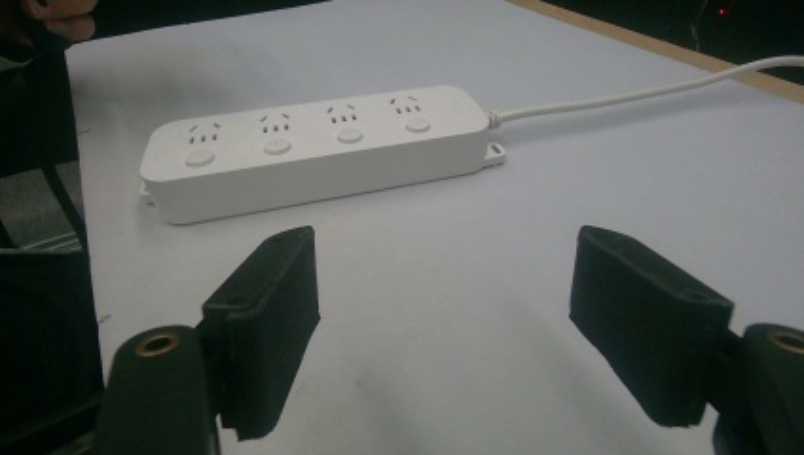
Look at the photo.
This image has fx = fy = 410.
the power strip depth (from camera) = 23 cm.
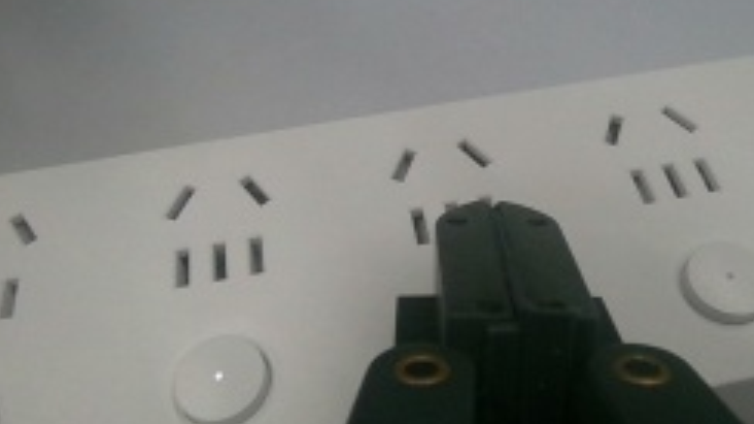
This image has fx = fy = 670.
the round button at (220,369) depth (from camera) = 11 cm.
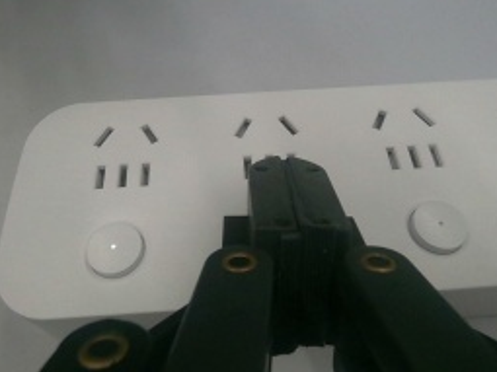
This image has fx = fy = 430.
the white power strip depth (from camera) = 12 cm.
